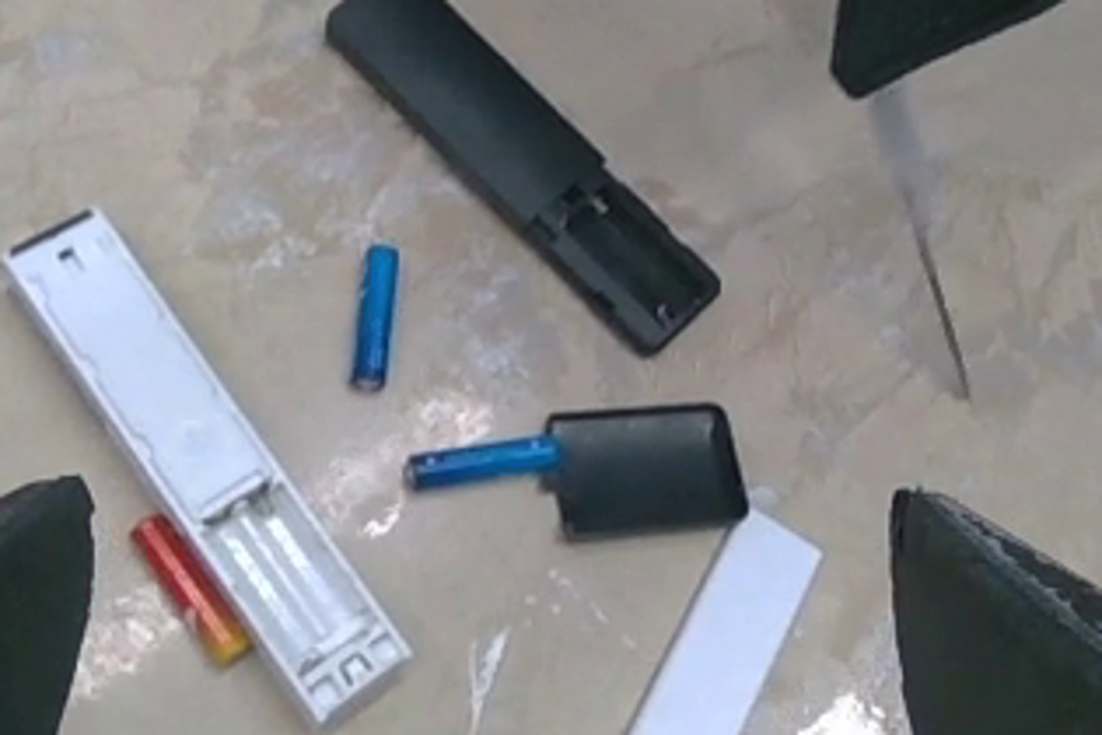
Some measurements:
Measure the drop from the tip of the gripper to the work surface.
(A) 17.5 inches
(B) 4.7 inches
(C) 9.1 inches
C

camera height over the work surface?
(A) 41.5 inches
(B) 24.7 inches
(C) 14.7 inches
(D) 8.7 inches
C

